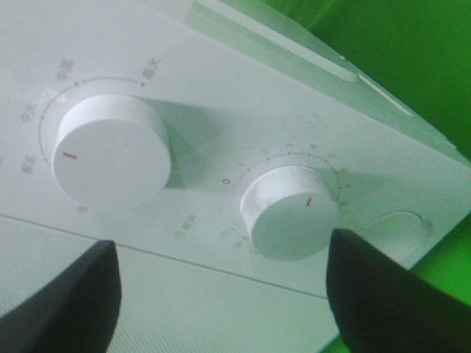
In this image, how far are the gripper's fingertips from the round button at pixel (x=397, y=230)? Measure in mm. Use a full sentence.
The round button at pixel (x=397, y=230) is located 103 millimeters from the end effector's fingertips.
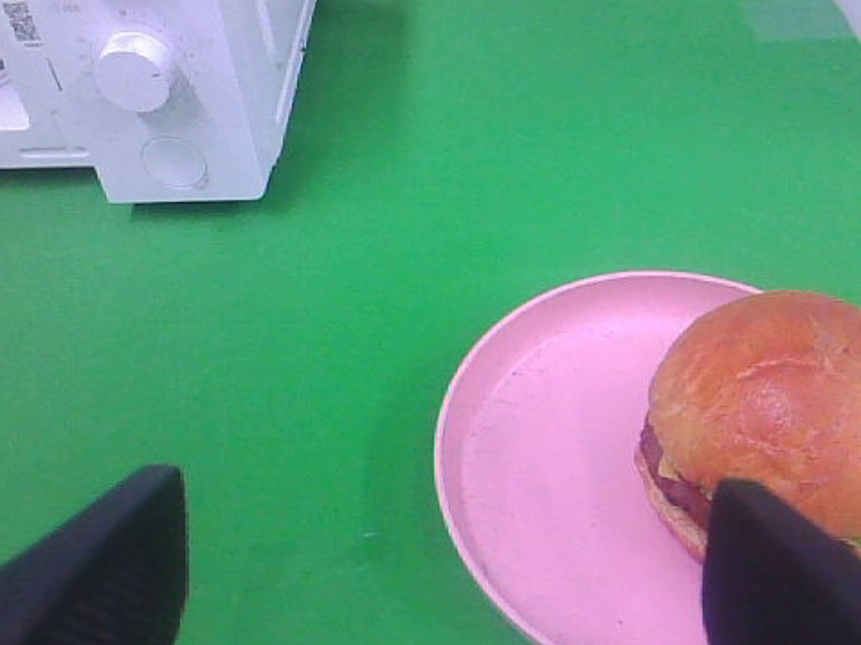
In this image, how far are the gripper's fingertips from the pink plate at pixel (x=553, y=476)? Measure in mm. Use a full sentence.
The pink plate at pixel (x=553, y=476) is located 280 millimeters from the end effector's fingertips.
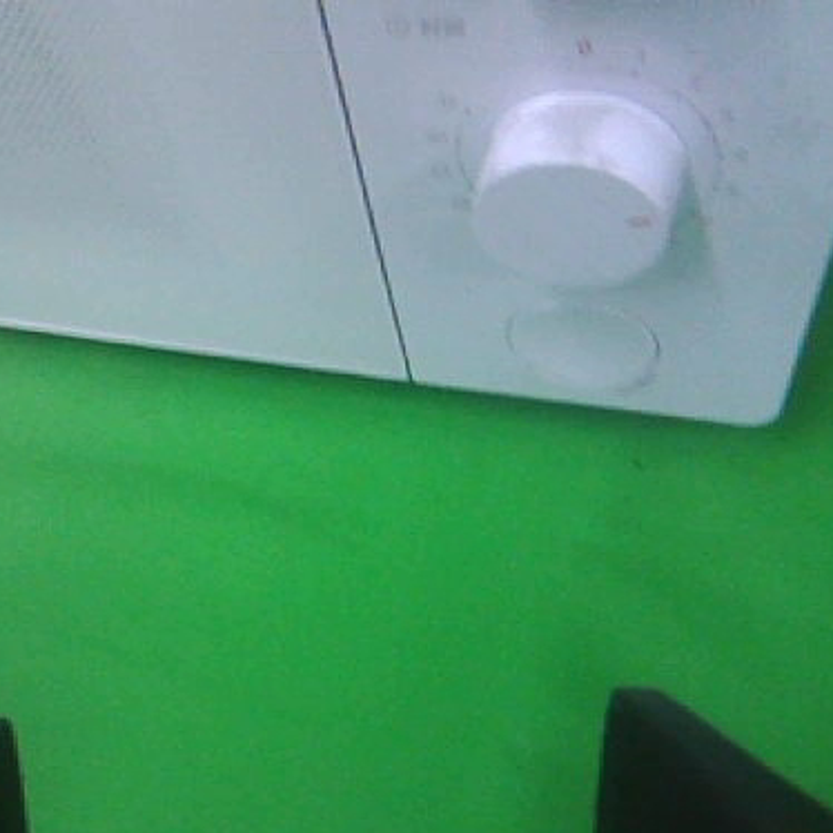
In this image, how far are the gripper's fingertips from the round button at pixel (x=582, y=346)? Measure in mm. Use a full sentence.
The round button at pixel (x=582, y=346) is located 167 millimeters from the end effector's fingertips.
